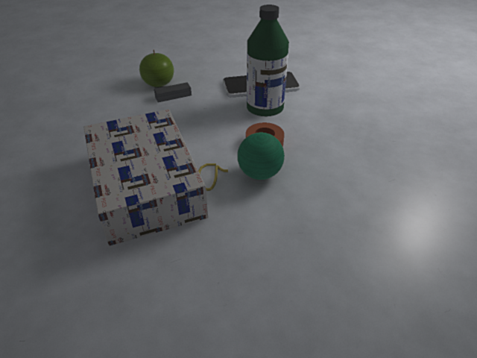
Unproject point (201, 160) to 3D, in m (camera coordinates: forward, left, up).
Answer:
(0.607, 0.056, 0.028)

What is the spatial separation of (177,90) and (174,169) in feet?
0.91

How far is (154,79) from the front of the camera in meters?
0.74

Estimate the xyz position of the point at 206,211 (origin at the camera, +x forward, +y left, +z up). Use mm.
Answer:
(509, 41, -42)

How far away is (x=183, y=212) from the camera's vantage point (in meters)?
0.49

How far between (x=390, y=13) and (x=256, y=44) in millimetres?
630

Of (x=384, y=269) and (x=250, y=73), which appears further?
(x=250, y=73)

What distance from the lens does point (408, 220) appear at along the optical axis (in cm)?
51.3

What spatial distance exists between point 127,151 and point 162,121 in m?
0.08

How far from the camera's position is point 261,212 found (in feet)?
1.72

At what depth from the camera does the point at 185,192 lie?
47.4cm

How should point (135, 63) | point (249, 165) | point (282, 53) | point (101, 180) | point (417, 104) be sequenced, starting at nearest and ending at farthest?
1. point (101, 180)
2. point (249, 165)
3. point (282, 53)
4. point (417, 104)
5. point (135, 63)

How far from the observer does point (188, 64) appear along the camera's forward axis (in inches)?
33.48

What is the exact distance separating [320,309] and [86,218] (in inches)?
12.37

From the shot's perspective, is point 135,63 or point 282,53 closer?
point 282,53

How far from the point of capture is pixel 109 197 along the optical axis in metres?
0.47

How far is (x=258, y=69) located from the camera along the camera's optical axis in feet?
2.10
